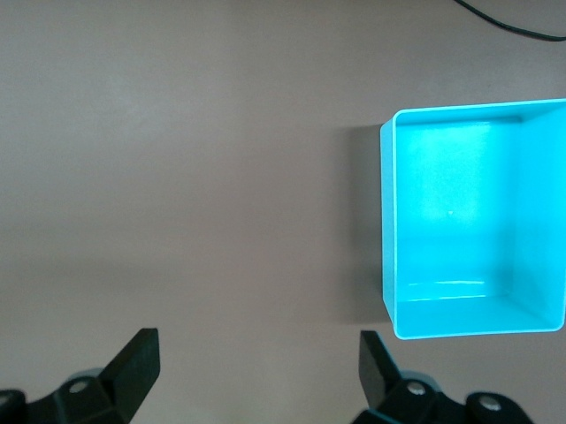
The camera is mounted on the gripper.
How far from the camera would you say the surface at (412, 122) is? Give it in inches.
19.0 in
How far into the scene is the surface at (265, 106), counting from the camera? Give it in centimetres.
50.3 cm
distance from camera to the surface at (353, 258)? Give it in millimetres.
540 mm
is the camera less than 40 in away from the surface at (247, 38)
yes
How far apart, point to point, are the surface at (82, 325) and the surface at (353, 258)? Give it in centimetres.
46.4 cm
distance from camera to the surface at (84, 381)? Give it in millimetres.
109 mm
